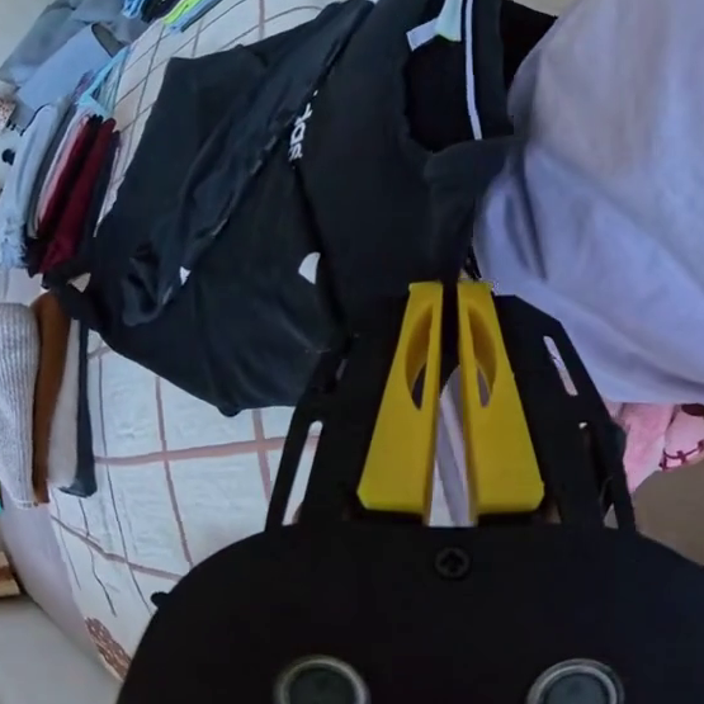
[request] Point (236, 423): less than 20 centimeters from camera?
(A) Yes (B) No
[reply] B
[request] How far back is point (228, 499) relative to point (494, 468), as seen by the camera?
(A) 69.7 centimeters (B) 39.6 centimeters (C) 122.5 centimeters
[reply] B
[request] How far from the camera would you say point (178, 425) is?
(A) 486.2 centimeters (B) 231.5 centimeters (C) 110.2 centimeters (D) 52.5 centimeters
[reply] D
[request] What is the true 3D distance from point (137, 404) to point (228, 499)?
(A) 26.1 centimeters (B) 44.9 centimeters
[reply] A
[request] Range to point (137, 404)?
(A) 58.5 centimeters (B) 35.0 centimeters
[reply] A
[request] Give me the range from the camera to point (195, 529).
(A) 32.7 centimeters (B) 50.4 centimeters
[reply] B
